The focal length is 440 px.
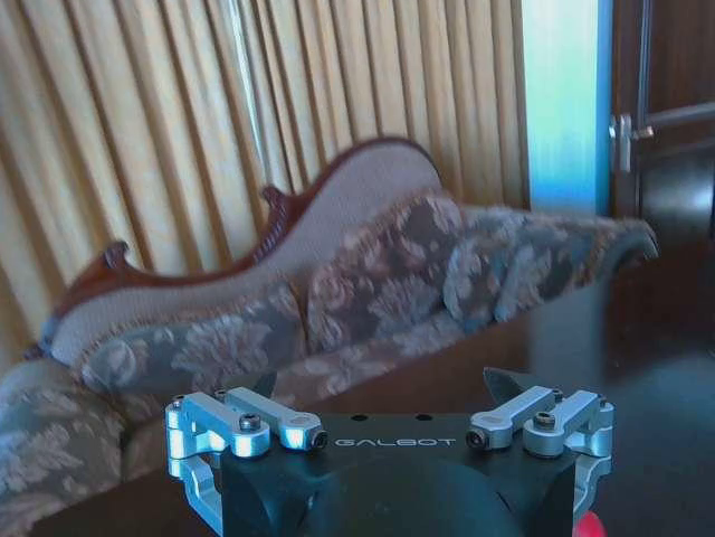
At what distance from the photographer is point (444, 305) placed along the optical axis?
5.580 feet

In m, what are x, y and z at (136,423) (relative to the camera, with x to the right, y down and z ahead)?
(-0.648, 0.435, 1.275)

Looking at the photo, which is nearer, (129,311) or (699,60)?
(129,311)

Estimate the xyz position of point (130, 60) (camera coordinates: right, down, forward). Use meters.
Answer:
(-0.947, -0.881, 1.807)

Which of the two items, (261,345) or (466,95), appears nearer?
(261,345)

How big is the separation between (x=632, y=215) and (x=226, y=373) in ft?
6.343

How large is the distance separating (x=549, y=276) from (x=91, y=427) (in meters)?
1.311

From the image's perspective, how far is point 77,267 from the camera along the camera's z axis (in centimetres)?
186.7

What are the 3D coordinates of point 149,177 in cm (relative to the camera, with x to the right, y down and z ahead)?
(-91.7, -42.3, 191.3)

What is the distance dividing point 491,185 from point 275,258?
5.788ft

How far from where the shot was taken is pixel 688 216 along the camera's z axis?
7.226 feet

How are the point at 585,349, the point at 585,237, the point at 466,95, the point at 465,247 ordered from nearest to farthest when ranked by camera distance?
the point at 585,349
the point at 585,237
the point at 465,247
the point at 466,95

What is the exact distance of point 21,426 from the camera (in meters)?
1.021

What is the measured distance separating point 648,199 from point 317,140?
1.659 metres

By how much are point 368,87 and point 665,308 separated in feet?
6.730

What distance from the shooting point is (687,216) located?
7.226 ft

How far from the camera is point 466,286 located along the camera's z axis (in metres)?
1.538

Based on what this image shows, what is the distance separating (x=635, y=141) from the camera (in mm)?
1977

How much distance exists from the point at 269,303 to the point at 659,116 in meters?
1.929

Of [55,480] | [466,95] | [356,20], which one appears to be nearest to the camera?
[55,480]

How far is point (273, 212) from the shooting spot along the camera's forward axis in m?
1.697

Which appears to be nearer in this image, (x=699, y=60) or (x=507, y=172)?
(x=699, y=60)

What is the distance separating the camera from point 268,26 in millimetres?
2056
